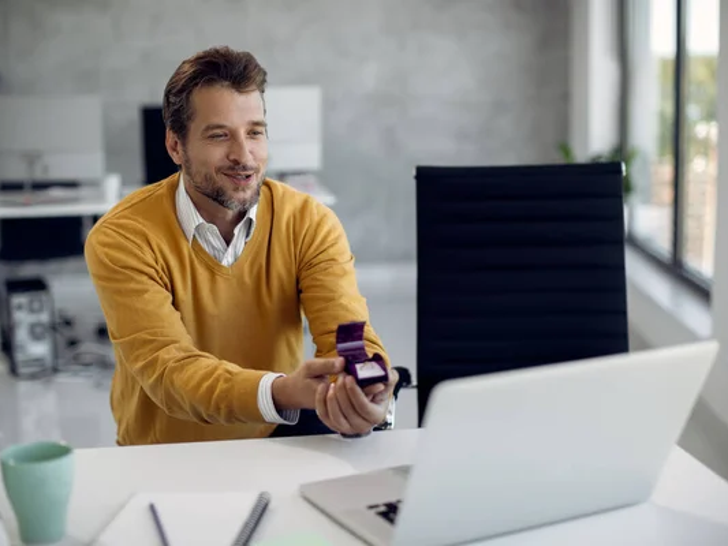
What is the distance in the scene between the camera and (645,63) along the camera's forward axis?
538 cm

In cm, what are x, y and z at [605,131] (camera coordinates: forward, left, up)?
(569, -134, 78)

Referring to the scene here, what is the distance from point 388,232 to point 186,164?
430cm

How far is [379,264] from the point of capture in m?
6.34

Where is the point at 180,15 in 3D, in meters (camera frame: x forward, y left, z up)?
(5.88, 1.05, 1.47)

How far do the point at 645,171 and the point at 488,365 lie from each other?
3.51 m

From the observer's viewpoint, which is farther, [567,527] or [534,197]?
[534,197]

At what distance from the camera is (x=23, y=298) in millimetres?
4593

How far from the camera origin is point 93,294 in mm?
6124

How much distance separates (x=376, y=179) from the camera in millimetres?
6230

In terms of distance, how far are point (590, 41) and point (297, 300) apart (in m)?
4.01

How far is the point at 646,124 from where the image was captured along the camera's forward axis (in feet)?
17.7

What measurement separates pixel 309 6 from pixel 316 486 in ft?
16.2

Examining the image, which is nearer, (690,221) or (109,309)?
(109,309)

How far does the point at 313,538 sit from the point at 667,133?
4.12m

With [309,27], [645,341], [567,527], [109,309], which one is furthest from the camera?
[309,27]

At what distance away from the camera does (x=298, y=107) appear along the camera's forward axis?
4.80 meters

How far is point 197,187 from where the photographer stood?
6.67 feet

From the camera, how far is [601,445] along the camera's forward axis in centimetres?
121

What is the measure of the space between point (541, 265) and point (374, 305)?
12.4ft

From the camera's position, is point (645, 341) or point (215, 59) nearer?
point (215, 59)

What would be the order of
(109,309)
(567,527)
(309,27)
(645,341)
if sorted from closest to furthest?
1. (567,527)
2. (109,309)
3. (645,341)
4. (309,27)

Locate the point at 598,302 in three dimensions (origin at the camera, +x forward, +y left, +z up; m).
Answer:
(2.13, -0.49, -0.06)
